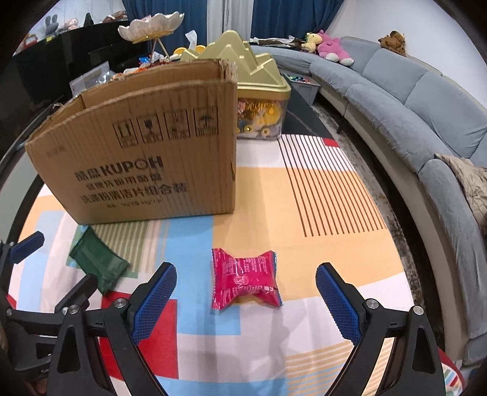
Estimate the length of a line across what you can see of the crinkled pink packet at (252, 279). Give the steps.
Real size ≈ 5.6 cm
Opposite edges: (214, 279), (276, 279)
Size in pixels = 276 - 214 = 62 px
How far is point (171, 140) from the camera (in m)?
0.13
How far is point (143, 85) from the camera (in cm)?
18.8
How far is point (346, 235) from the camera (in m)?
0.21
